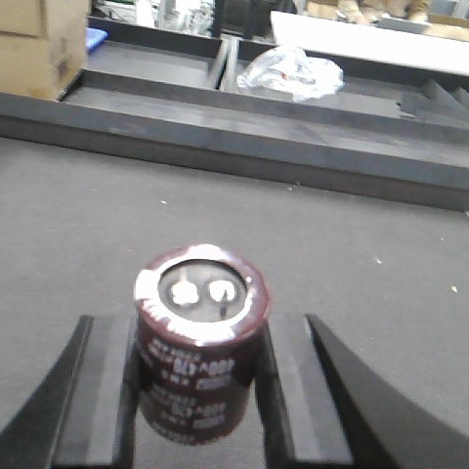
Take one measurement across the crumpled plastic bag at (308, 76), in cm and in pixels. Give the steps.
True size ≈ 30.1 cm
Edge pixels: (248, 64), (344, 83)
Size in the image = √((344 - 248)² + (83 - 64)²) = 98 px
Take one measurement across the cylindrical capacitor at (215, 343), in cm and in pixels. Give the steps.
True size ≈ 2.8 cm
Edge pixels: (138, 347), (264, 341)
Size in the image = √((264 - 138)² + (347 - 341)²) = 126 px
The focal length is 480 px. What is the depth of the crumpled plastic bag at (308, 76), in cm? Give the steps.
Depth = focal length · true size / size in the image = 480 · 30.1 / 98 = 147.4 cm
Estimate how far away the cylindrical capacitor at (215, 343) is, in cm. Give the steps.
Depth = focal length · true size / size in the image = 480 · 2.8 / 126 = 10.7 cm
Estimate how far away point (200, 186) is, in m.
0.764
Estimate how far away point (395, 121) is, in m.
1.026
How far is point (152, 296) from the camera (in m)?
0.110
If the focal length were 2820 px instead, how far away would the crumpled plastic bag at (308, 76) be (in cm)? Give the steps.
Depth = focal length · true size / size in the image = 2820 · 30.1 / 98 = 866.1 cm
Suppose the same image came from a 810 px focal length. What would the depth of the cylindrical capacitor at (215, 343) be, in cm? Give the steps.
Depth = focal length · true size / size in the image = 810 · 2.8 / 126 = 18.0 cm
